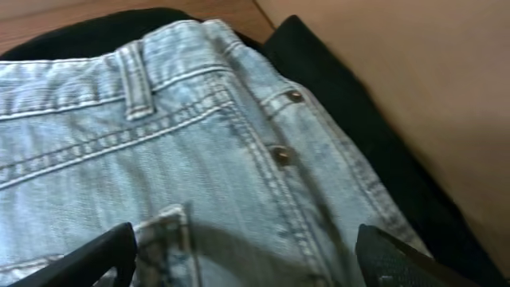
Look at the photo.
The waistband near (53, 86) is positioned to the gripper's left.
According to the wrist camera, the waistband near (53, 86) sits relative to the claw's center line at 4.1 centimeters up.
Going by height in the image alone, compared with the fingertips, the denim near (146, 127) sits higher.
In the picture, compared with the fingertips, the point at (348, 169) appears higher.
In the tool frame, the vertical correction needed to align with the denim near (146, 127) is 2.3 centimeters up.
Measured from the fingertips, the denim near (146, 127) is 7.9 centimeters away.
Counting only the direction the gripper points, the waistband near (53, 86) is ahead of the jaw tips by 6.5 centimeters.
